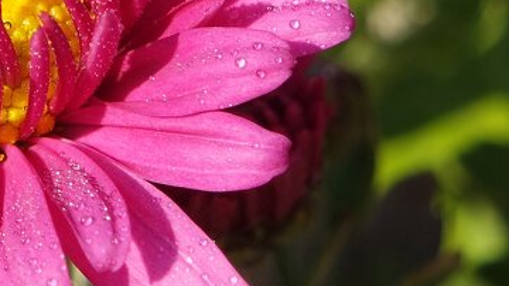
(1) What's the depth of the small reddish bud near (283, 190) in this frame? (in millimetres) No need to be exact.
Solution: Maybe 178 millimetres.
(2) Please report the distance between the lens and point (37, 275). (in millimetres) No need to be exact.
Solution: Depth: 163 millimetres.
(3) Could you estimate how far point (23, 180) is from the camera? (in millimetres) No need to be exact.
Solution: Close to 170 millimetres.
(4) Give me the range from the camera to point (69, 119). (in millimetres) No need to be exact.
Solution: Close to 177 millimetres.
(5) Can you tell if point (310, 96) is more than 400 millimetres away from the camera? Reply YES or NO.
Solution: NO
